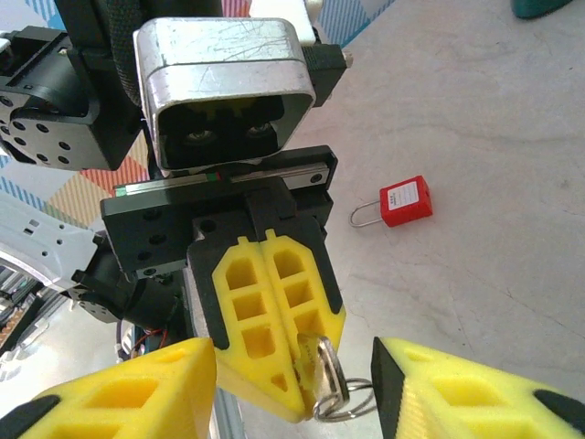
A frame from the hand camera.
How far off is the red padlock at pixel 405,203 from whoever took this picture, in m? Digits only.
0.346
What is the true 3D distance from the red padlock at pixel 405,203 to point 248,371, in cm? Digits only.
27.0
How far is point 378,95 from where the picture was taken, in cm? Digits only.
50.9
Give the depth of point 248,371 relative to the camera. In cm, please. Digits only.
11.6
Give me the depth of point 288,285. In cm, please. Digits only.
12.9
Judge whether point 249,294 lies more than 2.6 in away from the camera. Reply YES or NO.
YES.
